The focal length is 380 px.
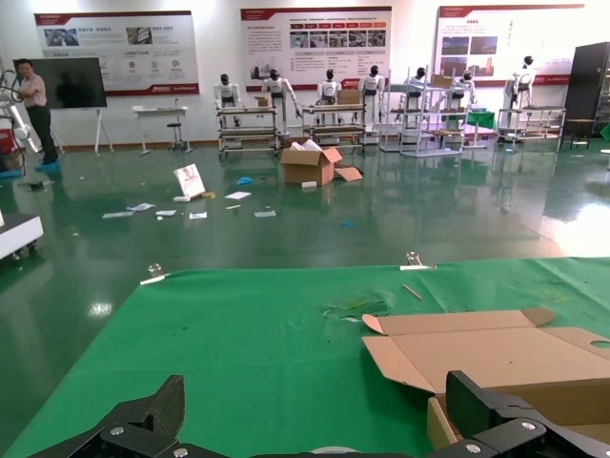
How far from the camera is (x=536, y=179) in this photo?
4216mm

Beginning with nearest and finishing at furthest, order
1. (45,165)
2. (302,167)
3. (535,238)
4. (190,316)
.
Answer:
(190,316) → (535,238) → (302,167) → (45,165)

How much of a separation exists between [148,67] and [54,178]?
2.156 meters

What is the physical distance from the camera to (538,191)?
3844 mm

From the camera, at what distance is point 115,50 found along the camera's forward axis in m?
5.480

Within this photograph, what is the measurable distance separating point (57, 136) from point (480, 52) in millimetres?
6821

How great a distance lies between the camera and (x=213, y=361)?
1.743 ft

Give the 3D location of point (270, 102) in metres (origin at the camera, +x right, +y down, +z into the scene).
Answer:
(-0.481, -1.860, 5.584)

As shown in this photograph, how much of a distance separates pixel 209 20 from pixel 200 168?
92.40 inches

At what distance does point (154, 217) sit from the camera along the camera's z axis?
3.405 m

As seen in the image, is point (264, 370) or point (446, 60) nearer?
point (264, 370)

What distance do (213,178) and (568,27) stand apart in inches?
226.60

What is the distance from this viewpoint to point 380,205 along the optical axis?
11.658 feet

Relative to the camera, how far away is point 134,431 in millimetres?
107

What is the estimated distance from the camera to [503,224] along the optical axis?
3.056 meters

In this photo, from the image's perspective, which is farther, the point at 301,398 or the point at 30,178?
the point at 30,178

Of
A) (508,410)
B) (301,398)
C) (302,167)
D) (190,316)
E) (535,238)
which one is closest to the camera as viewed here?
(508,410)

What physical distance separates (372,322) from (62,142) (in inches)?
269.52

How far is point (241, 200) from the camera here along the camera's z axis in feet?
12.442

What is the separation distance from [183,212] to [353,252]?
177.1cm

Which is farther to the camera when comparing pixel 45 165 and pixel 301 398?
pixel 45 165

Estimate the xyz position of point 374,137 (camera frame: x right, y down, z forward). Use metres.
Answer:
(1.148, -1.429, 5.991)

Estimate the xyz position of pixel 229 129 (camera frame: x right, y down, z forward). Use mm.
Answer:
(-1110, -1483, 5672)
